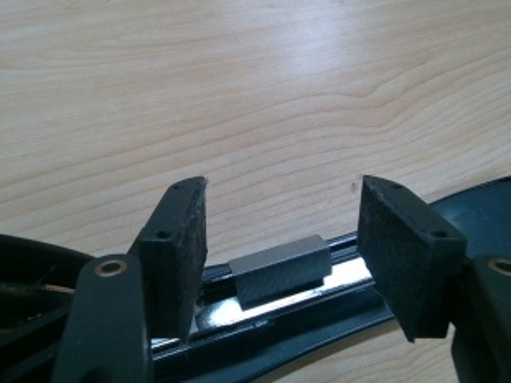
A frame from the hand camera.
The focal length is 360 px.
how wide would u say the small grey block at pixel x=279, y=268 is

1.7 centimetres

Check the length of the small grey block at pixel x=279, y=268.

3.4 centimetres

